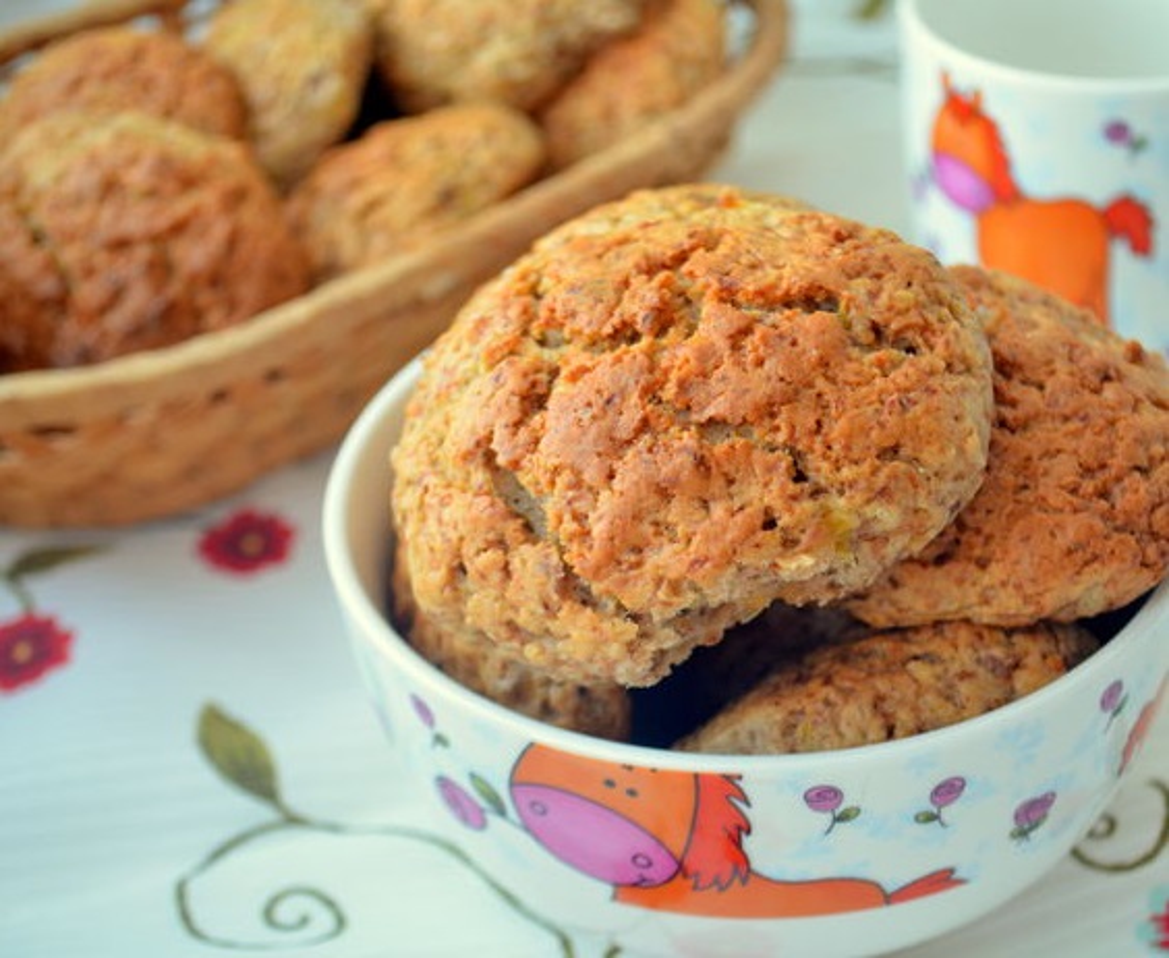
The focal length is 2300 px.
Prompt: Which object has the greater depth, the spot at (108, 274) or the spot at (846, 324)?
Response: The spot at (108, 274).

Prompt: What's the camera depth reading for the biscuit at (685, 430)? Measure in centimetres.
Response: 30.6 centimeters.

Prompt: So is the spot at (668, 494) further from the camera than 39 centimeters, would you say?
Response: Nope.

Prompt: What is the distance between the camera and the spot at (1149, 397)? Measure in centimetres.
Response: 33.0 centimeters.

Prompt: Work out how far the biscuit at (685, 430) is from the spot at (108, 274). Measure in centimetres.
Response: 16.9 centimeters.

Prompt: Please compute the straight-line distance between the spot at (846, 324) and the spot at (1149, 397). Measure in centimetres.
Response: 5.0 centimeters.

